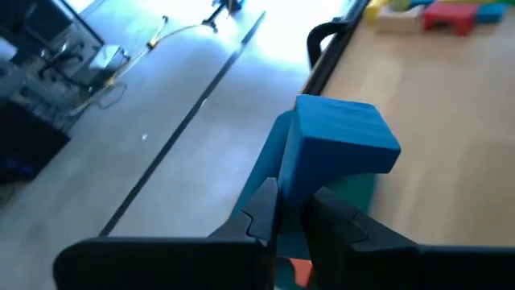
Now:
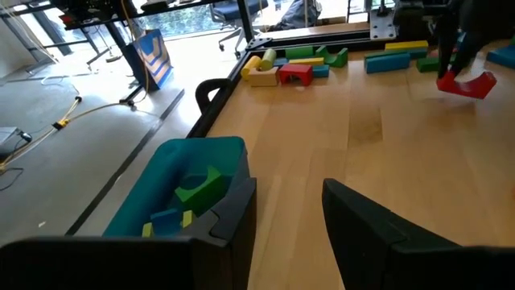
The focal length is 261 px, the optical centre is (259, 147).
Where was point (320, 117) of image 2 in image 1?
[481, 89]
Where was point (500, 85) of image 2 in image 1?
out of view
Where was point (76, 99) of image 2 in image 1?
[163, 18]
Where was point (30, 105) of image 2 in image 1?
[127, 23]
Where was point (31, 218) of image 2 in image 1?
[137, 130]
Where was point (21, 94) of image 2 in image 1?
[118, 12]
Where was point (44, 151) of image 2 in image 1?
[141, 70]
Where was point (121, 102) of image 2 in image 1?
[204, 23]
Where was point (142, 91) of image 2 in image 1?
[224, 10]
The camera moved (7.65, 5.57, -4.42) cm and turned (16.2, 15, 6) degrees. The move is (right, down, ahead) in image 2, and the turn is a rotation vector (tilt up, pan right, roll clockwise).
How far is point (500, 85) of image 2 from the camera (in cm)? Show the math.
In image 1: out of view, so can't triangulate
Depth ≈ 39.5 cm
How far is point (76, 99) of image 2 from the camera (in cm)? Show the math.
In image 1: (163, 18)
Lens distortion: small
Corrected for the turn = (163, 18) rotated by (-16.2, -15, -6) degrees = (78, 104)
Shift in y = 104 - 99 = 5 px, too small to triangulate
Depth ≈ 304.4 cm
